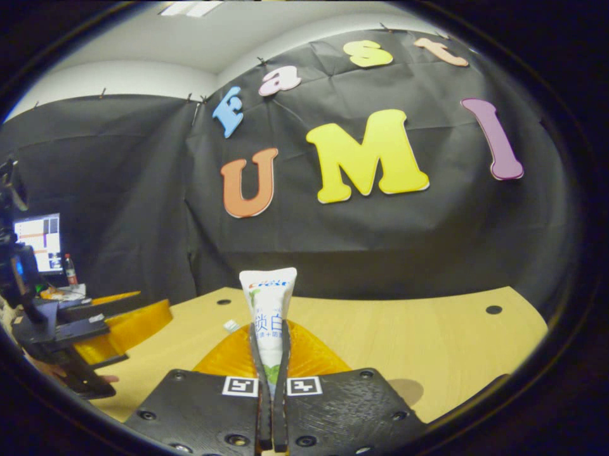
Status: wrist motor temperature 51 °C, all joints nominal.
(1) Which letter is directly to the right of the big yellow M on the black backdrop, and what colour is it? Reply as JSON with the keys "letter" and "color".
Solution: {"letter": "I", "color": "purple"}
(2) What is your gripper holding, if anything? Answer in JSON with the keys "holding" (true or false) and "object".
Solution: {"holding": true, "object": "white tube"}
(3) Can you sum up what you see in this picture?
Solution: A gripper is in front of a light wooden table, with colourful letters spelling "Fast UMI" on a black backdrop behind it and another device off to the left.
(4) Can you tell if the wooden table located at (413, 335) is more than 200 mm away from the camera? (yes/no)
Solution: yes
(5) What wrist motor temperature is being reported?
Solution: 51 °C
